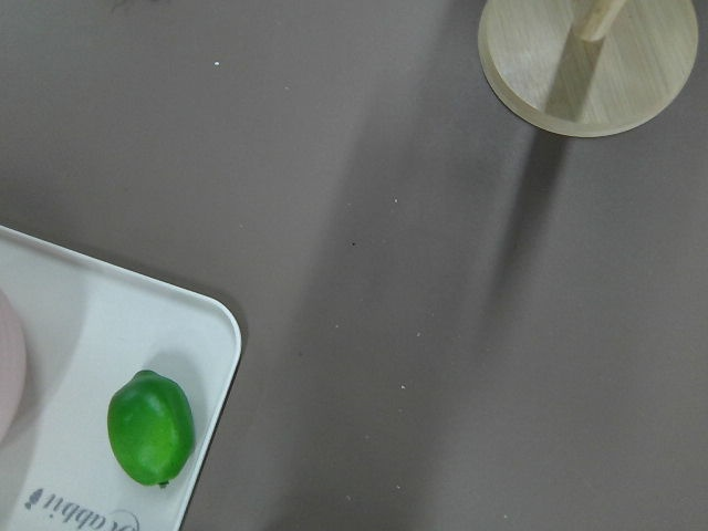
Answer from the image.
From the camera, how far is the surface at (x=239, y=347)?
35.6 cm
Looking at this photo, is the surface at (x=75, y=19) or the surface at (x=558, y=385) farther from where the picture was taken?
The surface at (x=75, y=19)
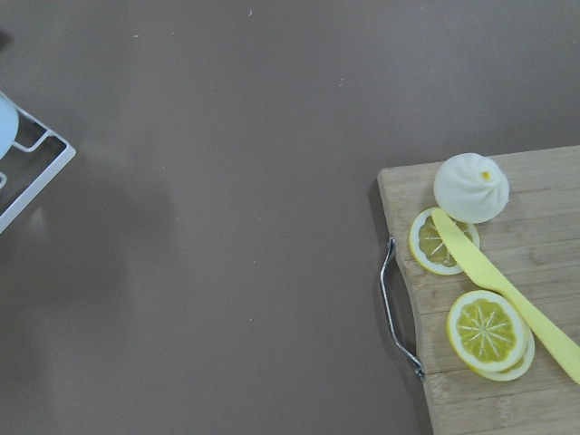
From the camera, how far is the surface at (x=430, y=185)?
36.7 cm
